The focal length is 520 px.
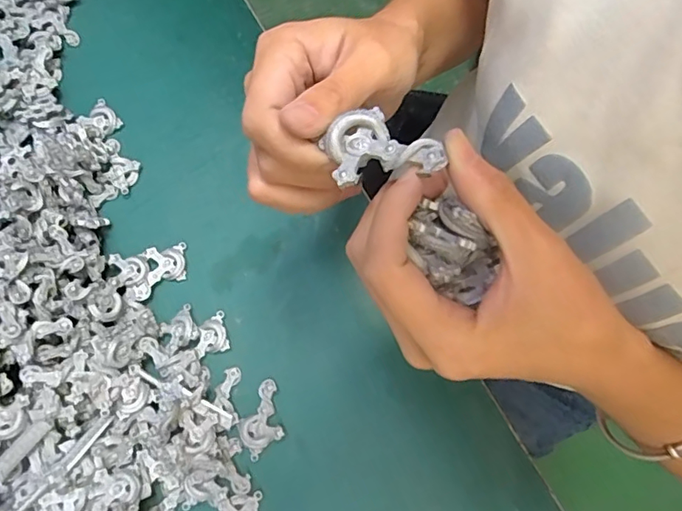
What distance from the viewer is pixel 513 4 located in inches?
9.13

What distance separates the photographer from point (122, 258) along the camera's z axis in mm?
393

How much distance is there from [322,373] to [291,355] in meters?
0.026

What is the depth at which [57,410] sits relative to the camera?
0.337 m

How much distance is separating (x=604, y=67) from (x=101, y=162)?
0.355 meters

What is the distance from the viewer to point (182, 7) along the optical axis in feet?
1.518

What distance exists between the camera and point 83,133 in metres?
0.399

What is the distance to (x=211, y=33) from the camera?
0.457 m

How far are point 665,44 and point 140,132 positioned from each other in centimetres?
37.2

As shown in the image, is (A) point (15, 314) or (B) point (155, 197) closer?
(A) point (15, 314)

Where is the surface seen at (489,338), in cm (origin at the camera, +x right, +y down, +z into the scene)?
(5.0, 2.8, 17.3)

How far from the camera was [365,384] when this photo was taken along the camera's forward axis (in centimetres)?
36.8

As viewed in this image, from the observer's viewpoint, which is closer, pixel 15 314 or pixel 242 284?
pixel 15 314

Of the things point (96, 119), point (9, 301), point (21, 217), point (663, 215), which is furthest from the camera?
point (96, 119)

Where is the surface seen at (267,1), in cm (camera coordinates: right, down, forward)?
(-19.5, -67.5, 136.1)

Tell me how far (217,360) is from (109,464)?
0.093m

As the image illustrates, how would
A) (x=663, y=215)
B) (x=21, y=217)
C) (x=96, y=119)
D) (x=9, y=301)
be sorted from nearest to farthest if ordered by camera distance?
(x=663, y=215) → (x=9, y=301) → (x=21, y=217) → (x=96, y=119)

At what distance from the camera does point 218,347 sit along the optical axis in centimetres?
37.2

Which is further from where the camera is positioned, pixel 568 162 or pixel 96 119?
pixel 96 119

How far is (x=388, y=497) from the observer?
1.159ft

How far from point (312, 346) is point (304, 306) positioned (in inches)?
1.22

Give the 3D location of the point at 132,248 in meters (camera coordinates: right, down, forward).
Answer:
(-0.160, -0.005, 0.397)

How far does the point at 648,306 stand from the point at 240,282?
10.60 inches
